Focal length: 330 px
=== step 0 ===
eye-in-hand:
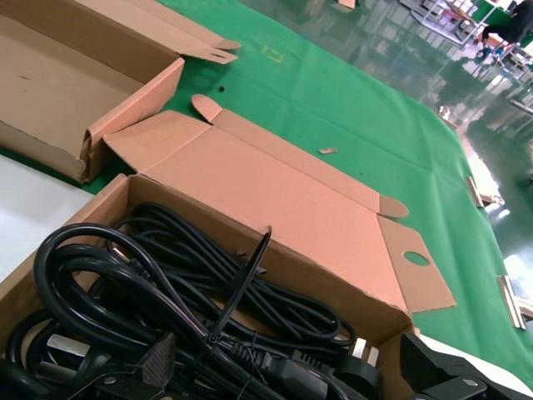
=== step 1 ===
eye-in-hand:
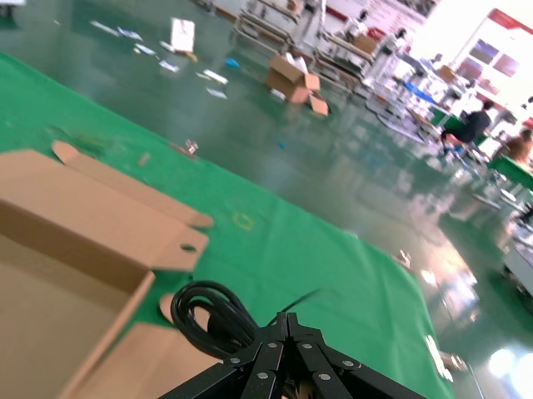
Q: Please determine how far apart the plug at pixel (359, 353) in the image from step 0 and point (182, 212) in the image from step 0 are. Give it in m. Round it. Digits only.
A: 0.17
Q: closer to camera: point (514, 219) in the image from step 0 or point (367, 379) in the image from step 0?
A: point (367, 379) in the image from step 0
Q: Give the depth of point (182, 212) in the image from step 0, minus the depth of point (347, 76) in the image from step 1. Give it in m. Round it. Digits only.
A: -6.31
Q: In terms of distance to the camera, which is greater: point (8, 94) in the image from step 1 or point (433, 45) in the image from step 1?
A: point (433, 45) in the image from step 1
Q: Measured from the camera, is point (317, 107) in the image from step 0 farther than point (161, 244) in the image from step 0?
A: Yes
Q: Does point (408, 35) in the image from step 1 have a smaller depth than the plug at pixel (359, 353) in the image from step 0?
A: No
